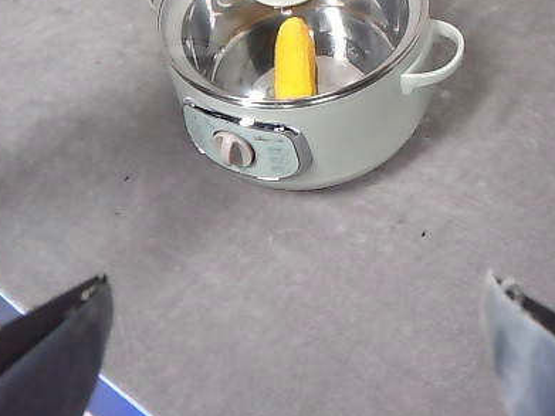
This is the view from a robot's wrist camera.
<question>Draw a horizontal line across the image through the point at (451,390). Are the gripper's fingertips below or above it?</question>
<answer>above</answer>
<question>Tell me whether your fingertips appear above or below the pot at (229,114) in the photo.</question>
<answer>below</answer>
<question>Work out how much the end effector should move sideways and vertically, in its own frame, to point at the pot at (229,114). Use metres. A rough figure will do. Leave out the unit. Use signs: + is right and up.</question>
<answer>[-0.06, -0.07]</answer>
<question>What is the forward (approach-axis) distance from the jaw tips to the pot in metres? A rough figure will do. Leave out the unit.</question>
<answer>0.38</answer>
